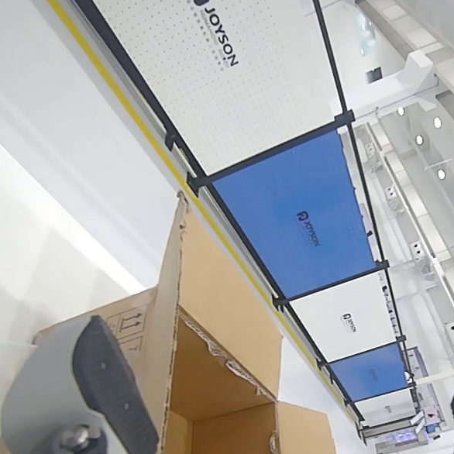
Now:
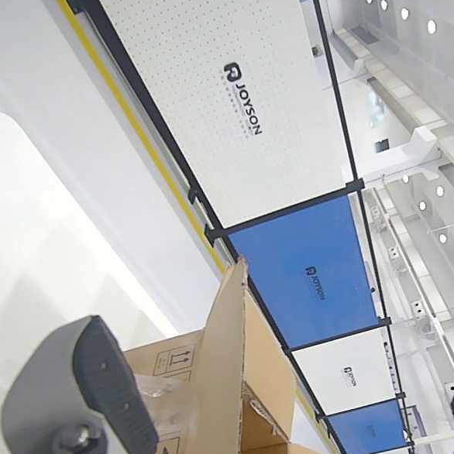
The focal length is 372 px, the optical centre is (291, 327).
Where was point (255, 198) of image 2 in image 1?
[237, 139]
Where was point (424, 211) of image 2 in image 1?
[421, 145]
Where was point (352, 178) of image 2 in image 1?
[341, 111]
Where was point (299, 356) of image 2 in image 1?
[297, 305]
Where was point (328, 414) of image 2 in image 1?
[329, 360]
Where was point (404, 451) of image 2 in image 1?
[406, 392]
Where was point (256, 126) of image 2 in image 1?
[232, 56]
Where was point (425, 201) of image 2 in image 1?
[422, 134]
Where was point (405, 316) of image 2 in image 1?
[404, 258]
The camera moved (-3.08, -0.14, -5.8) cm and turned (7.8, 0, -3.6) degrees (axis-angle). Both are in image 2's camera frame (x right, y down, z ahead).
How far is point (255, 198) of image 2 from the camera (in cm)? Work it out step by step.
Same point in image 1: (237, 139)
Lens distortion: small
With the camera's turn undone = (237, 139) rotated by (-7.8, 0, 3.6) degrees = (250, 196)
Disparity in x = 250 - 255 = -5 px, too small to triangulate
Depth by eye ≈ 251.9 cm
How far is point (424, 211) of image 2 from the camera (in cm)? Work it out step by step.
Same point in image 1: (421, 145)
Lens distortion: small
With the camera's turn undone = (421, 145) rotated by (-7.8, 0, 3.6) degrees = (423, 212)
Disparity in x = 423 - 424 = -1 px, too small to triangulate
Depth by eye ≈ 747.7 cm
